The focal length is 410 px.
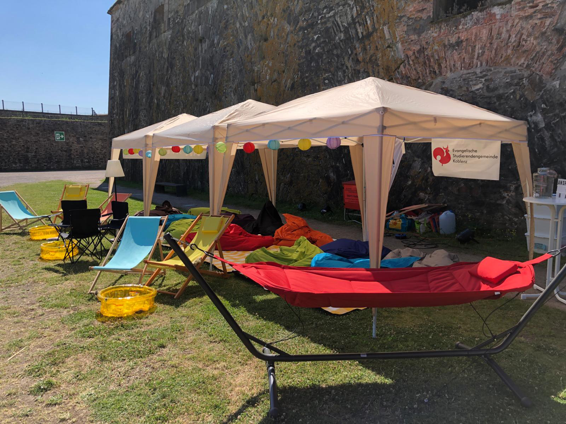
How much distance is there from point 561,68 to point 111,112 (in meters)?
24.9

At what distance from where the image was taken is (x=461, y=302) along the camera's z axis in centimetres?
274

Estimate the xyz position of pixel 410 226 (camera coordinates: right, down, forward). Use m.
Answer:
(2.43, 0.27, 7.76)

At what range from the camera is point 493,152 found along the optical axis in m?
5.11

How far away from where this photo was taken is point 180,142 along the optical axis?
6.74 m

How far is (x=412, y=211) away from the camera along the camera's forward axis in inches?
322

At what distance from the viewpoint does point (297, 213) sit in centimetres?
1077

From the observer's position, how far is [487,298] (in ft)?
8.91

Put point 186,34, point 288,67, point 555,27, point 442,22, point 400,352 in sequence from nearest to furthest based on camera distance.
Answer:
point 400,352, point 555,27, point 442,22, point 288,67, point 186,34

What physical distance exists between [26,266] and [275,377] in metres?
4.41

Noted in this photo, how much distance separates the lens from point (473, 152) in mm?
5312

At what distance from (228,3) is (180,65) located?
13.8ft

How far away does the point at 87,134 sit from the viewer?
102 feet

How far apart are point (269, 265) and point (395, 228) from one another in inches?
198

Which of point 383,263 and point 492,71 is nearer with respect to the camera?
point 383,263

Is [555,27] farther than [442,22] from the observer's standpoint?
No

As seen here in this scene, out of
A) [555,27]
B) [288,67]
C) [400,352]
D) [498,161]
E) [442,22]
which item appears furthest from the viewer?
[288,67]

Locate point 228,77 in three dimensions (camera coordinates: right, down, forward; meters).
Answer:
(-1.95, -4.80, 14.48)

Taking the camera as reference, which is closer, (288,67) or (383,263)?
(383,263)

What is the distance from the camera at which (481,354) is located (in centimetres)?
263

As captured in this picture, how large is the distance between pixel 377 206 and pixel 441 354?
1.36 metres

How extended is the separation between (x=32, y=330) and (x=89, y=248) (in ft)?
9.56

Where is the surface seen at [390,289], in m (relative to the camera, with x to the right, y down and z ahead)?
(0.78, 0.56, 2.94)
